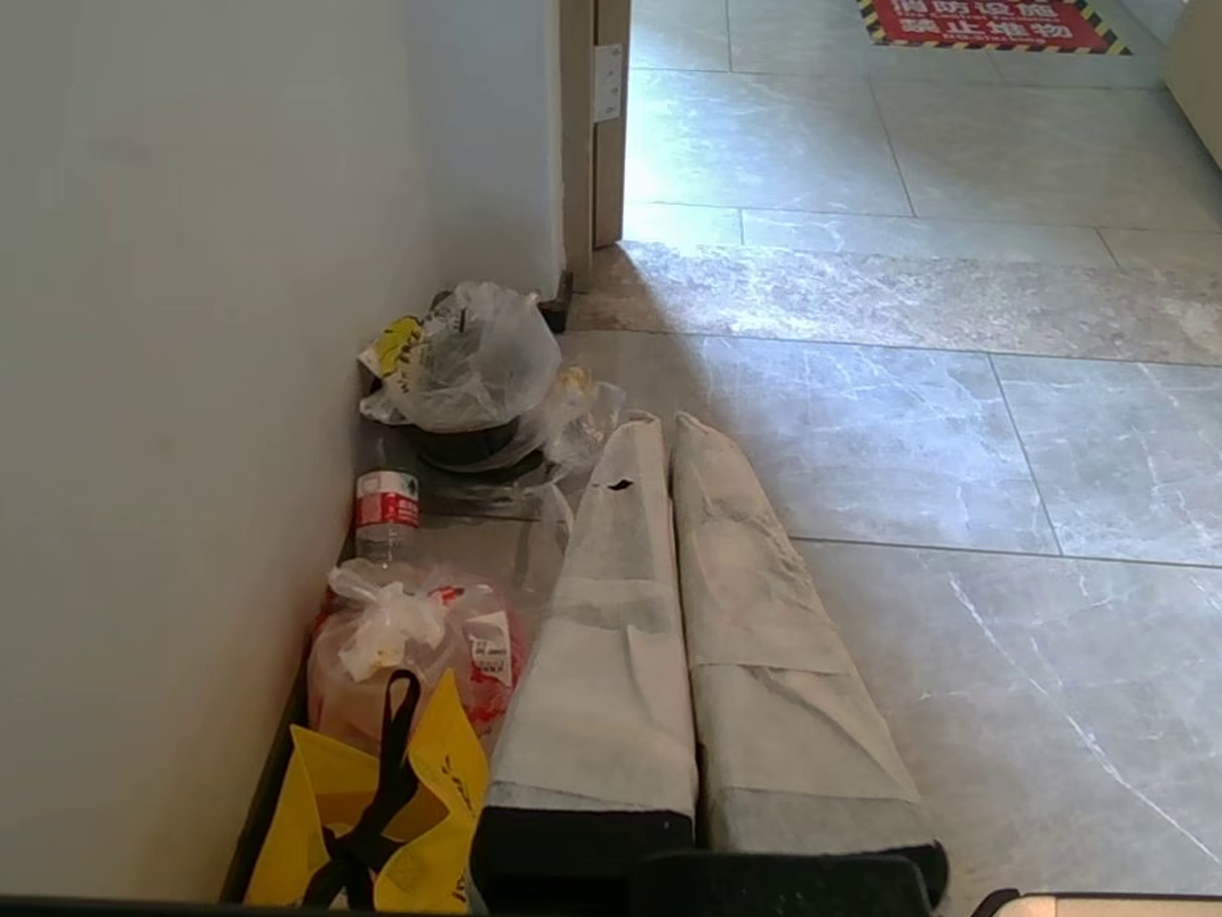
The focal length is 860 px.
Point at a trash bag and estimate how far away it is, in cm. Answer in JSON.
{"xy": [461, 361], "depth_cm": 91.2}
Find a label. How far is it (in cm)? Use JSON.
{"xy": [386, 490], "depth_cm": 91.5}
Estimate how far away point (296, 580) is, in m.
0.797
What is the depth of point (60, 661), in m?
0.473
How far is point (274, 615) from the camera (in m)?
0.748
